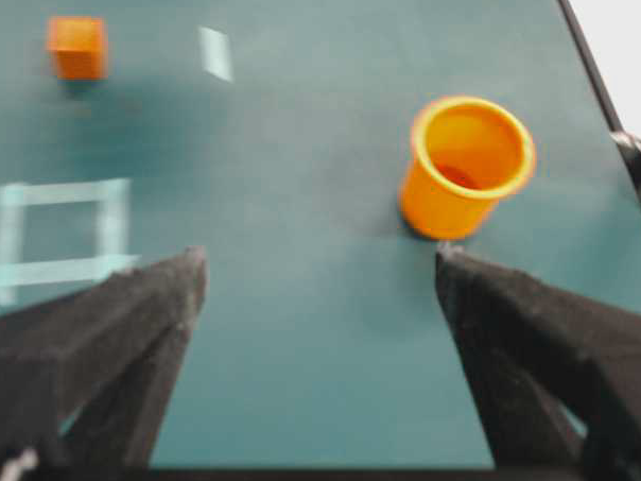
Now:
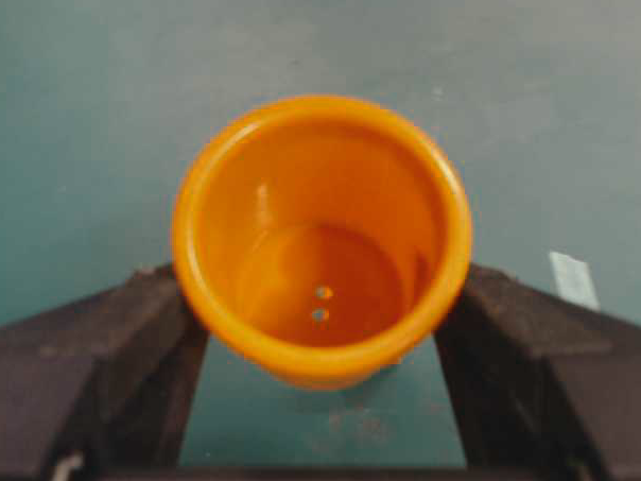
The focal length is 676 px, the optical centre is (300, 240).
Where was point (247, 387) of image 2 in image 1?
[1, 93]
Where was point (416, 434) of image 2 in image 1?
[104, 118]
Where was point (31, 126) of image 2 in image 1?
out of view
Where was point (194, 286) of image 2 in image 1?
moved
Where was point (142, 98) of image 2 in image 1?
out of view
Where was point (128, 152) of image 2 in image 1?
out of view
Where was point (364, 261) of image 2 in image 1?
out of view
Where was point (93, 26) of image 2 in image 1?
out of view
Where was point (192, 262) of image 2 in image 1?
moved
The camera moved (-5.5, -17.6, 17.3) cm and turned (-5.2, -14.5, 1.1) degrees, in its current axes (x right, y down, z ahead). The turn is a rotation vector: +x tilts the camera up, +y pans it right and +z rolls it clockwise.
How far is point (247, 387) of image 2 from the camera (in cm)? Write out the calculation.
In image 1: (1, 93)
Lens distortion: small
Corrected for the turn = (1, 93) rotated by (5.2, 14.5, -1.1) degrees = (181, 45)
Parallax in y = 45 − 387 = -342 px
Pixels from centre = 45 − 240 = -195 px
Depth = (focal length × move down − pixels from centre × move ahead) / parallax = (676 × (-17.6) − (-195) × 17.3) / (-342) = (-11897.6 − (-3373.5)) / (-342) = -8524.1 / (-342) = 24.9 cm
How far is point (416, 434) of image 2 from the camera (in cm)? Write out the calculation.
In image 1: (104, 118)
Lens distortion: small
Corrected for the turn = (104, 118) rotated by (5.2, 14.5, -1.1) degrees = (276, 62)
Parallax in y = 62 − 434 = -372 px
Pixels from centre = 62 − 240 = -178 px
Depth = (focal length × move down − pixels from centre × move ahead) / parallax = (676 × (-17.6) − (-178) × 17.3) / (-372) = (-11897.6 − (-3079.4)) / (-372) = -8818.2 / (-372) = 23.7 cm
